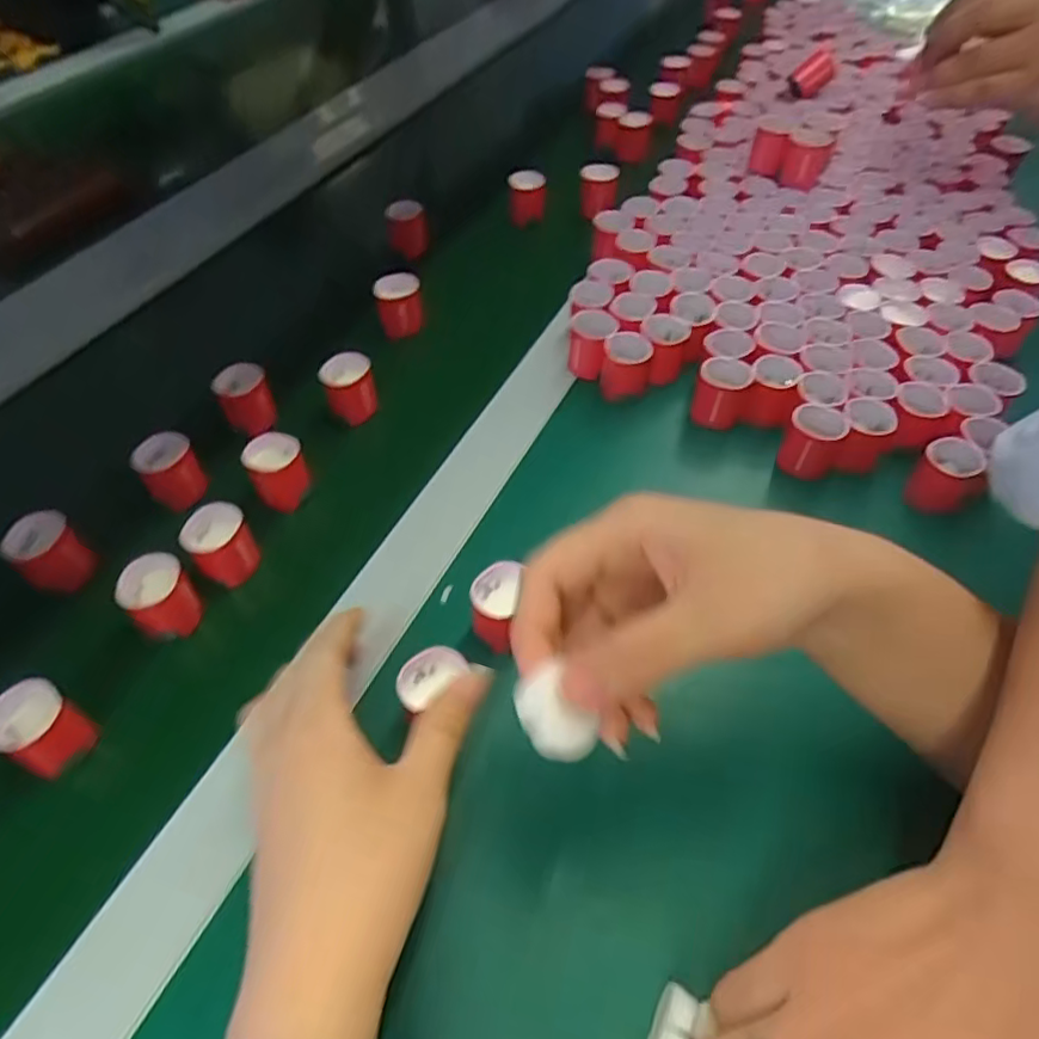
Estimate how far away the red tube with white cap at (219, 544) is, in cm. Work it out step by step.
Opposite edges: (196, 509), (249, 578)
True span ≈ 4.7 cm
Apparent span = √((249 - 196)² + (578 - 509)²) = 87 px
Focal length ≈ 710 px
Distance = focal length × true span / apparent span = 710 × 4.7 / 87 = 38.4 cm
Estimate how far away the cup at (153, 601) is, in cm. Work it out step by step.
Opposite edges: (114, 597), (200, 598)
True span ≈ 4.4 cm
Apparent span = √((200 - 114)² + (598 - 597)²) = 86 px
Distance = focal length × true span / apparent span = 710 × 4.4 / 86 = 36.3 cm
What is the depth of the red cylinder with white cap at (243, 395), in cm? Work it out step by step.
Opposite edges: (231, 364), (260, 434)
True span ≈ 4.8 cm
Apparent span = √((260 - 231)² + (434 - 364)²) = 76 px
Distance = focal length × true span / apparent span = 710 × 4.8 / 76 = 44.8 cm
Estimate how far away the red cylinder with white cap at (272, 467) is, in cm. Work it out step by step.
Opposite edges: (258, 435), (295, 510)
True span ≈ 4.9 cm
Apparent span = √((295 - 258)² + (510 - 435)²) = 84 px
Distance = focal length × true span / apparent span = 710 × 4.9 / 84 = 41.4 cm
